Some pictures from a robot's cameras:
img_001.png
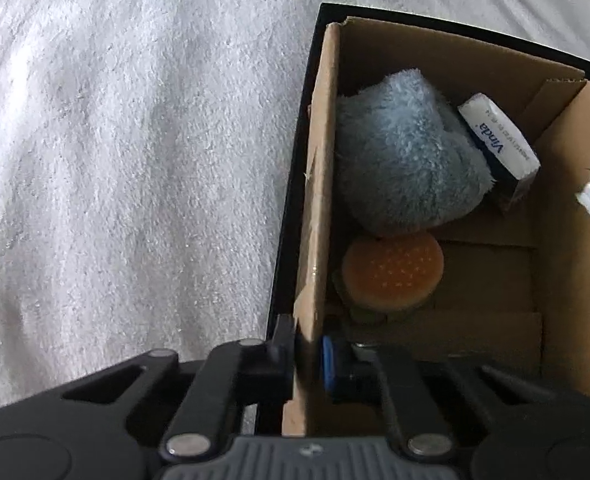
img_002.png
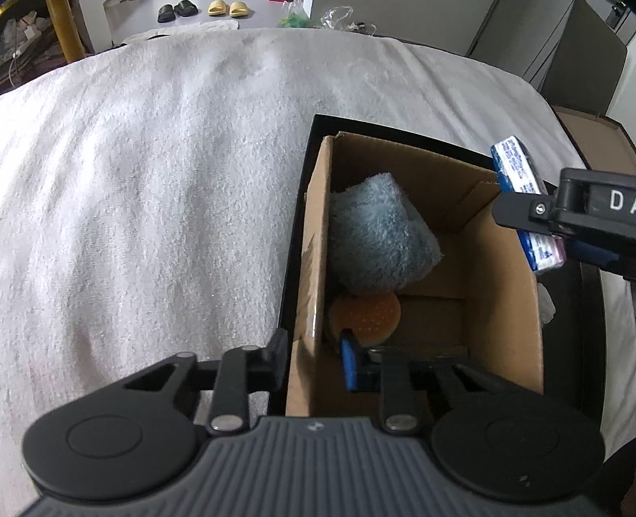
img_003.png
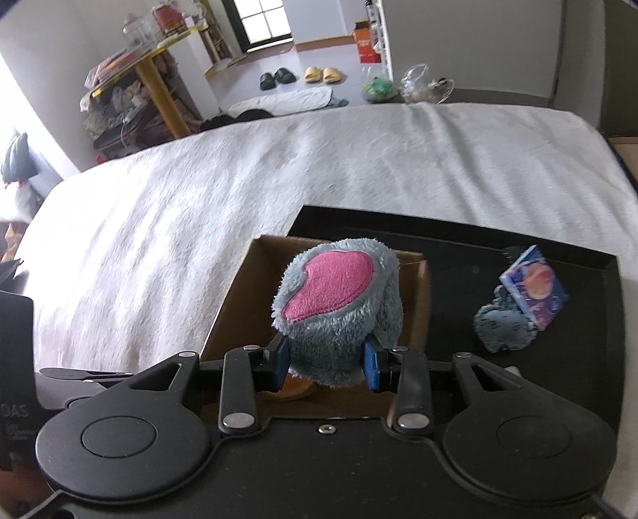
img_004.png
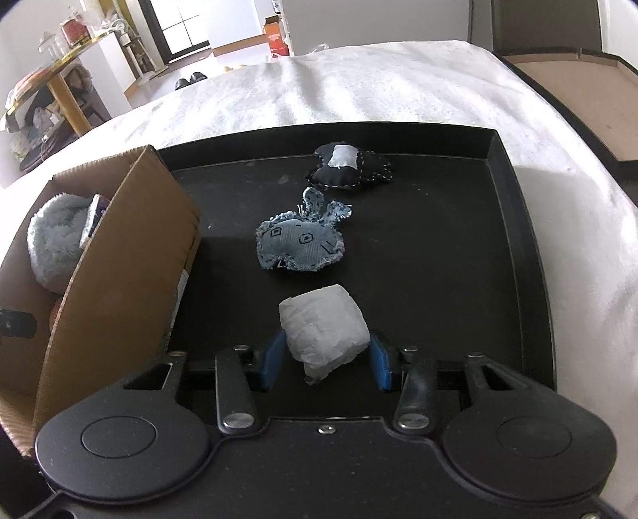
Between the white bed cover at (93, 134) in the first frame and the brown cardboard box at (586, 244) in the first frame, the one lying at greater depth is the white bed cover.
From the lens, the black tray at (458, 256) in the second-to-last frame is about 12.0 inches away.
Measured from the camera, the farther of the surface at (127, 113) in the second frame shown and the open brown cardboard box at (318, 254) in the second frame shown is the surface at (127, 113) in the second frame shown.
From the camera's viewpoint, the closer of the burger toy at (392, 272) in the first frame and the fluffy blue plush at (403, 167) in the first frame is the fluffy blue plush.
